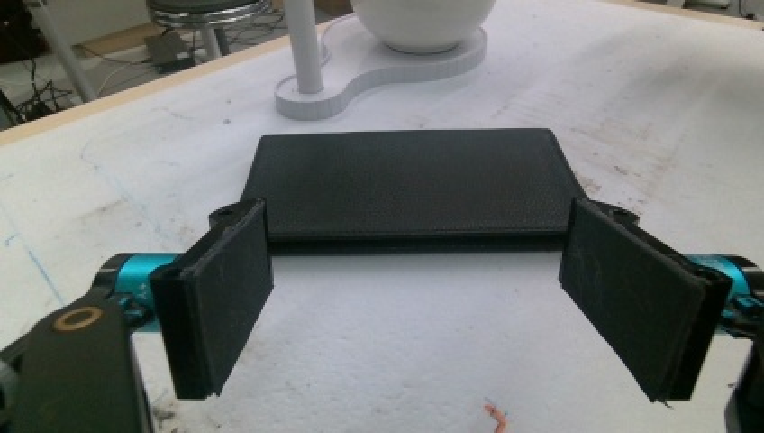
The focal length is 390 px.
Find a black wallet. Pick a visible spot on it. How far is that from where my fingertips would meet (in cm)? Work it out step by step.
Where the fingertips would meet: at (415, 242), depth: about 11.4 cm
Black wallet: at (397, 190), depth: about 21.7 cm
Ahead = object depth - fingertip depth = 21.7 - 11.4 = 10.3 cm
Right of the fingertips: about -0.1 cm
Down from the fingertips: about -2.2 cm
Straight-line distance = sqrt(ahead^2 + right^2 + down^2) = sqrt(10.3^2 + (-0.1)^2 + (-2.2)^2) = 10.5 cm
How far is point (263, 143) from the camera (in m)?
0.251
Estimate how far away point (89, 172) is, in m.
0.261
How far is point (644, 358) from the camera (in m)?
0.073
